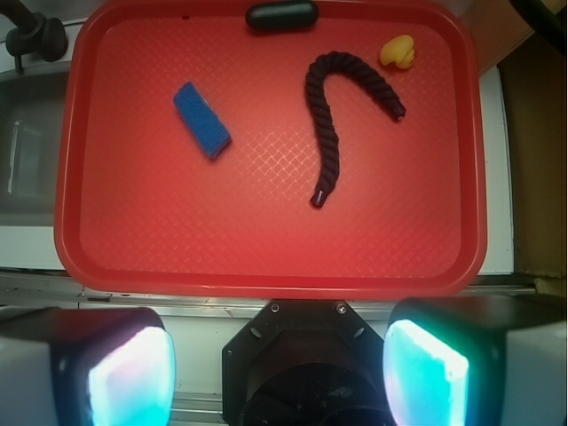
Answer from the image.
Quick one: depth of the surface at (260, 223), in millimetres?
282 millimetres, roughly.
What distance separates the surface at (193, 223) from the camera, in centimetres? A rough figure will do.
Roughly 28 centimetres from the viewpoint.
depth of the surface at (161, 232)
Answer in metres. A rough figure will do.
I'd estimate 0.28 metres.
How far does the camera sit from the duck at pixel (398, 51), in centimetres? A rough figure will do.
Estimated at 28 centimetres.
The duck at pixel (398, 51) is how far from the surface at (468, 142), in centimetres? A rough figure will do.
About 11 centimetres.
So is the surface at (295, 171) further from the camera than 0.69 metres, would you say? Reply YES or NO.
NO
